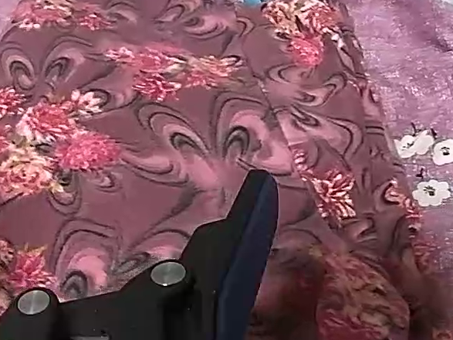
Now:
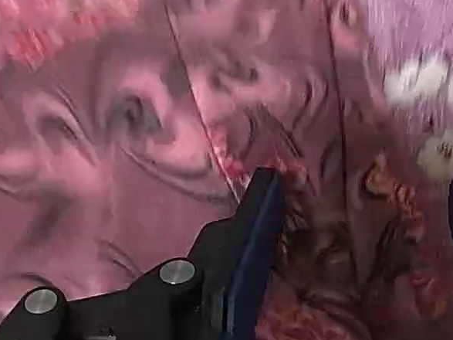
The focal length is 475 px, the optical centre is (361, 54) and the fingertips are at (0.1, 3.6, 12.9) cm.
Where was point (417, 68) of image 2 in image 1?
[413, 137]
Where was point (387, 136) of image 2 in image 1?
[398, 170]
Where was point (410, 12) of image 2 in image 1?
[409, 100]
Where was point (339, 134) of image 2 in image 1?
[369, 165]
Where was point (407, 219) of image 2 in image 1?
[410, 219]
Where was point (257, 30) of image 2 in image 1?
[314, 99]
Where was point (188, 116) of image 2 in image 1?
[279, 141]
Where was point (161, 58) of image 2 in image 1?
[258, 106]
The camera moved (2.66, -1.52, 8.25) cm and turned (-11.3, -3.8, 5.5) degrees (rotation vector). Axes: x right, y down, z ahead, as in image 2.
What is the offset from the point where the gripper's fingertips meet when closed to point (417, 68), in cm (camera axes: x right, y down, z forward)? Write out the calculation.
Same point in image 1: (413, 137)
Lens distortion: small
With the camera's turn undone = (413, 137) rotated by (11.3, 3.8, -5.5) degrees = (448, 36)
Shift in y = 36 - 68 = -32 px
Pixels from centre = 36 - 54 = -18 px
Depth = (focal length · move down - pixels from centre · move ahead) / shift = (475 · (-1.52) - (-18) · 8.25) / (-32) = (-722 - (-148.5)) / (-32) = -573.5 / (-32) = 17.9 cm
Right of the camera = (x - centre x) · depth / focal length = (417 - 361) · 17.9 / 475 = 2.1 cm
Down from the camera = (y - centre y) · depth / focal length = (68 - 54) · 17.9 / 475 = 0.5 cm
Offset = (right, down, depth) - fingertips = (2.1, 0.5, 17.9) - (0.1, 3.6, 12.9) = (2.0, -3.1, 5.0) cm
Between the fingers? no
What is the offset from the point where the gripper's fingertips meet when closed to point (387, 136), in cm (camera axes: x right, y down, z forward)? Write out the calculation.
Same point in image 1: (398, 170)
Lens distortion: small
With the camera's turn undone = (398, 170) rotated by (11.3, 3.8, -5.5) degrees = (435, 69)
Shift in y = 69 - 136 = -67 px
Pixels from centre = 69 - 54 = 15 px
Depth = (focal length · move down - pixels from centre · move ahead) / shift = (475 · (-1.52) - 15 · 8.25) / (-67) = (-722 - 123.75) / (-67) = -845.75 / (-67) = 12.6 cm
Right of the camera = (x - centre x) · depth / focal length = (387 - 361) · 12.6 / 475 = 0.7 cm
Down from the camera = (y - centre y) · depth / focal length = (136 - 54) · 12.6 / 475 = 2.2 cm
Offset = (right, down, depth) - fingertips = (0.7, 2.2, 12.6) - (0.1, 3.6, 12.9) = (0.6, -1.4, -0.3) cm
Between the fingers? maybe
